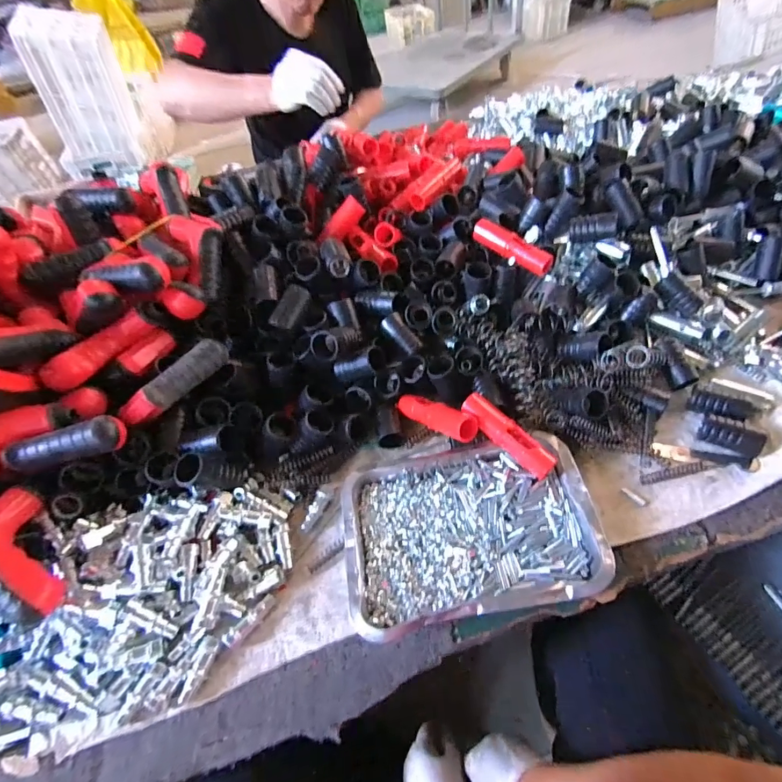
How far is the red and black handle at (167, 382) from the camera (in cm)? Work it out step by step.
Opposite edges: (124, 422), (224, 344)
Actual span ≈ 14.4 cm
Span in pixels = √((224 − 124)² + (422 − 344)²) = 127 px
Focal length ≈ 410 px
Distance = focal length × actual span / span in pixels = 410 × 14.4 / 127 = 46.5 cm
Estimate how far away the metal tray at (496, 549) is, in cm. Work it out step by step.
Opposite edges: (345, 560), (595, 508)
Actual span ≈ 27.1 cm
Span in pixels = √((595 − 345)² + (560 − 508)²) = 255 px
Distance = focal length × actual span / span in pixels = 410 × 27.1 / 255 = 43.6 cm
